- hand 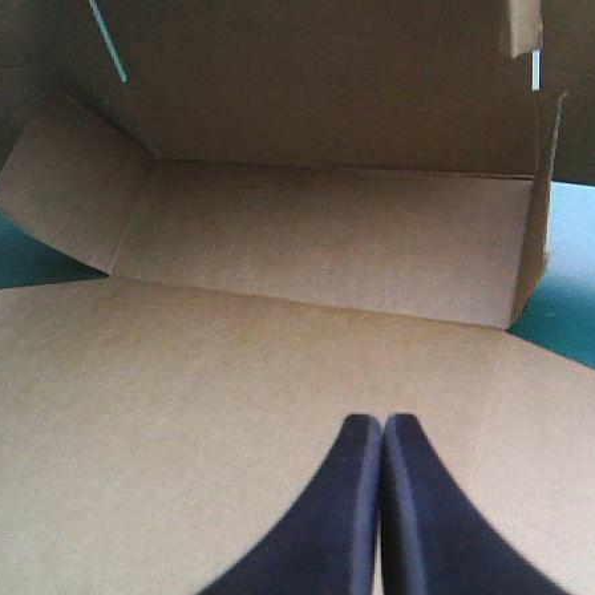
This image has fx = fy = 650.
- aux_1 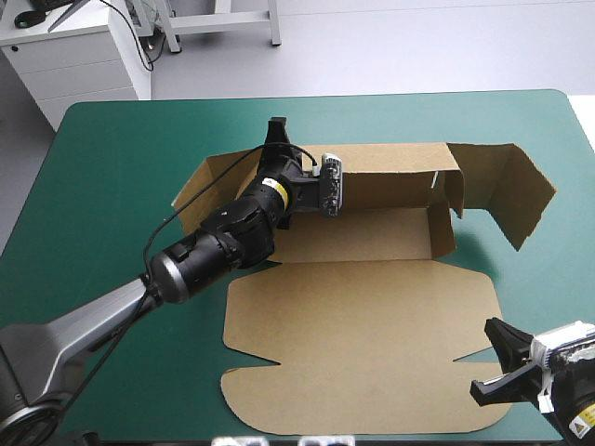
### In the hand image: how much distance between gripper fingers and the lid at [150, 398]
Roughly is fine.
around 27 centimetres

